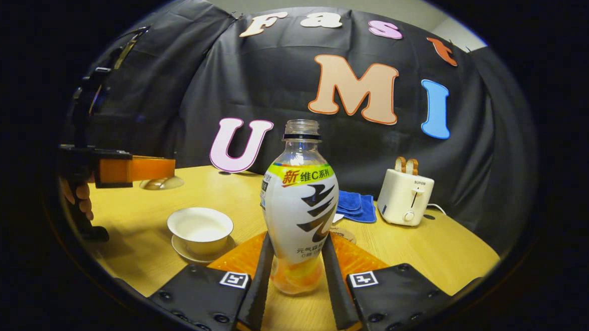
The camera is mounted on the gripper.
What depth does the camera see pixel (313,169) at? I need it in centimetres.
10
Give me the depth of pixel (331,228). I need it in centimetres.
33
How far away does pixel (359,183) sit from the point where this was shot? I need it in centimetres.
60
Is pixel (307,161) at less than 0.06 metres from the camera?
no
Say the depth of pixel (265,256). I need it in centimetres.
10
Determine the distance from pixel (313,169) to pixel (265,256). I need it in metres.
0.08
